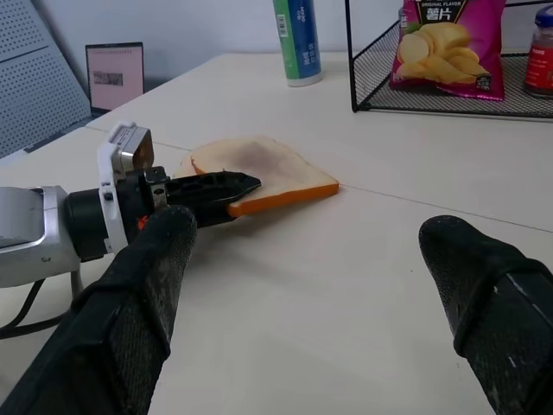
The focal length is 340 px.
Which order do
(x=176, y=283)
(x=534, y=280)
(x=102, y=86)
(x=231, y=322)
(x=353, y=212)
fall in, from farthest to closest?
(x=102, y=86) → (x=353, y=212) → (x=231, y=322) → (x=176, y=283) → (x=534, y=280)

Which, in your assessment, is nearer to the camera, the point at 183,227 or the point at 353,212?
the point at 183,227

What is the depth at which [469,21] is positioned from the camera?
1.144 feet

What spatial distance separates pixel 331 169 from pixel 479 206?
138mm

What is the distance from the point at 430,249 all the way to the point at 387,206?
0.656 ft

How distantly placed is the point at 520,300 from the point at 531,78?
16.28 inches

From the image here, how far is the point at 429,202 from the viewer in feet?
0.928

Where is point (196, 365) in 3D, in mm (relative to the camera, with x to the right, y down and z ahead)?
(-46, 96, 206)

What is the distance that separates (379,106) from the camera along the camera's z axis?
1.392 feet

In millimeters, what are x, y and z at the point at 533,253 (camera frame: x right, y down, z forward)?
(173, 30, 223)

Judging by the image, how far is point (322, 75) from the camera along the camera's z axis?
563 millimetres

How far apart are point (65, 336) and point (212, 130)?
454 millimetres

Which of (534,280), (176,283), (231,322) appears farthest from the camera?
(231,322)

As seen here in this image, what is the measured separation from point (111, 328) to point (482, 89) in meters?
0.453

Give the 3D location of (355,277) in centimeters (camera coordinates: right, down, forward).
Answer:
(5.8, 4.9, 23.7)

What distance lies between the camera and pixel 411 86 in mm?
445

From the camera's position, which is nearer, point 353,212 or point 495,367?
point 495,367

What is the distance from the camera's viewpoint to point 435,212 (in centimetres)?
27.2

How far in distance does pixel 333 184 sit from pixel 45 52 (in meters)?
1.471

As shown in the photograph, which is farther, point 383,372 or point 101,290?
point 383,372

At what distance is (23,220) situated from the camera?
21.6 centimetres

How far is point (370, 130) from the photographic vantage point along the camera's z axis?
0.395 m

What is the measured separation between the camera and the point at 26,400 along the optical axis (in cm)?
5.0
